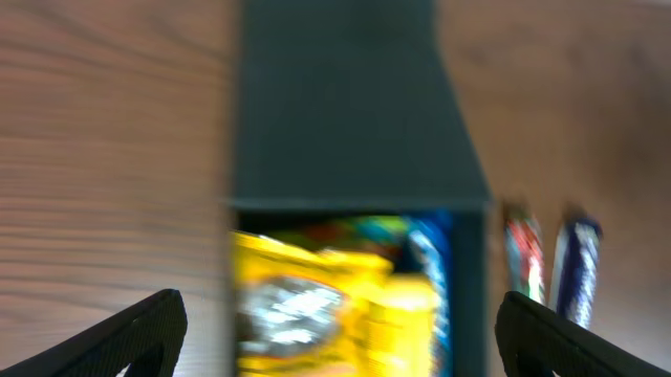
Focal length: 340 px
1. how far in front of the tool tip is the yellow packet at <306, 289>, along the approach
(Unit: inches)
Roughly 4.6 in
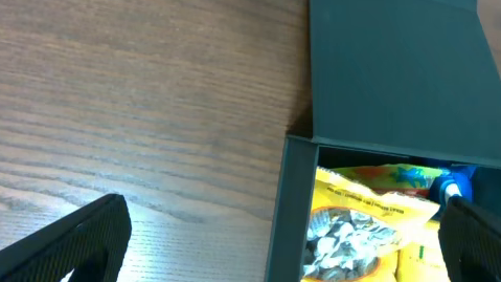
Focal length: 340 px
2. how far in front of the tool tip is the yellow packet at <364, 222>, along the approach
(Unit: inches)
Roughly 5.0 in
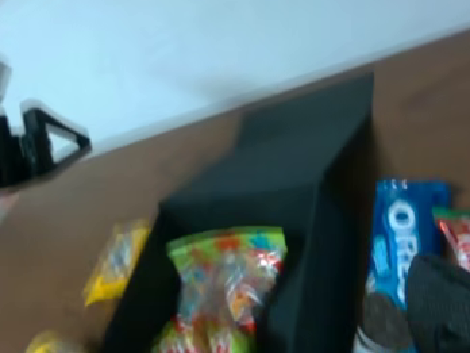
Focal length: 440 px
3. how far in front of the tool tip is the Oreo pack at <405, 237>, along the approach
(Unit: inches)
Roughly 7.6 in
